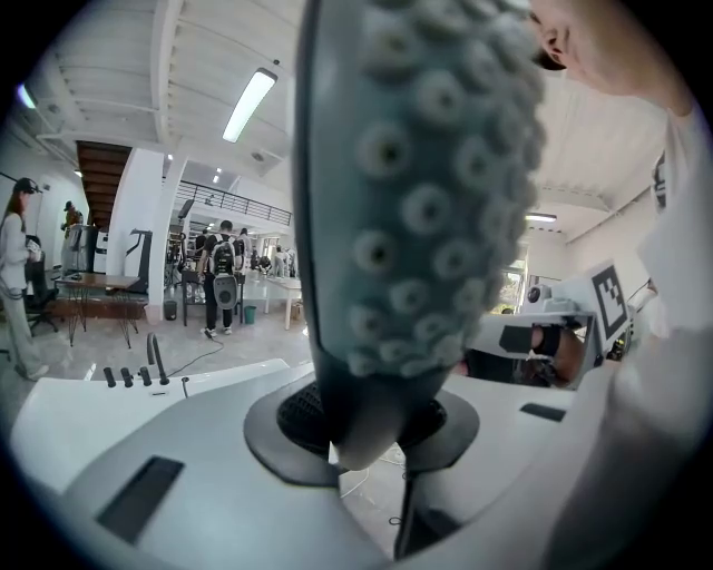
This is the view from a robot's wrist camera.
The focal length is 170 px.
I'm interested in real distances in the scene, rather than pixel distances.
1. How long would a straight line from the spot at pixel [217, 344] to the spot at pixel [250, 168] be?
around 10 ft
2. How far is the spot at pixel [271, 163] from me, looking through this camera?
around 8 ft
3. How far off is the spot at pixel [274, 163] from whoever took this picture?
around 8 ft
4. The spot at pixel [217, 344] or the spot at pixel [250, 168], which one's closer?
the spot at pixel [217, 344]
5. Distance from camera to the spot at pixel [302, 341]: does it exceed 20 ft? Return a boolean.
false
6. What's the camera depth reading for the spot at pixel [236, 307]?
around 9 ft
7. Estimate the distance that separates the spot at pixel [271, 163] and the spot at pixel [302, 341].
around 10 ft
